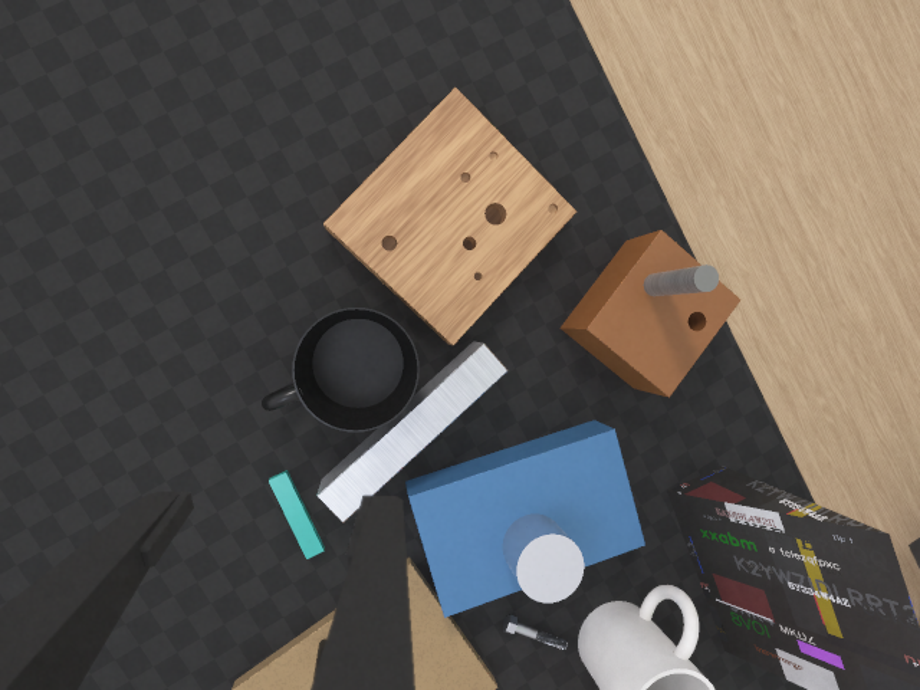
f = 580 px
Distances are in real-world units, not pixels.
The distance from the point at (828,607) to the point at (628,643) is 13 cm.
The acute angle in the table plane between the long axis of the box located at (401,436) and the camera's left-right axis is 42°.
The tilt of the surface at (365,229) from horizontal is 0°.
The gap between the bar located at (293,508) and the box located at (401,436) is 2 cm.
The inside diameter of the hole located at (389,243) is 1 cm.
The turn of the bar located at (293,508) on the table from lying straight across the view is 66°.
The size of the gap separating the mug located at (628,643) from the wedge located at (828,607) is 5 cm.
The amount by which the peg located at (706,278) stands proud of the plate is 6 cm.
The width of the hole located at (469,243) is 1 cm.
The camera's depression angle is 81°.
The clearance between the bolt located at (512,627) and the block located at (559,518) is 3 cm.
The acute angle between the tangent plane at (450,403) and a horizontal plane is 0°.
